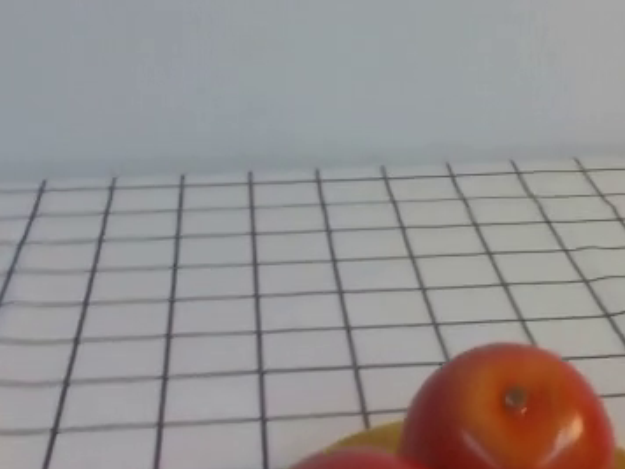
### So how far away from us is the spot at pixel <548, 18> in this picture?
Maybe 73.2 cm.

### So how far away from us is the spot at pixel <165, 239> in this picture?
Maybe 67.8 cm.

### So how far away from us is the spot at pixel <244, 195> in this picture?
Maybe 73.5 cm.

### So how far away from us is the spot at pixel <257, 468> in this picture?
Maybe 47.4 cm.

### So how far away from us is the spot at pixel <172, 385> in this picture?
Maybe 53.4 cm.

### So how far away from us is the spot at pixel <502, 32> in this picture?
Maybe 73.4 cm.

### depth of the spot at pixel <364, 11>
It's 71.9 cm away.

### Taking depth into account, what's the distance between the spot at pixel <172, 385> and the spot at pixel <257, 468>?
8.0 cm or so.

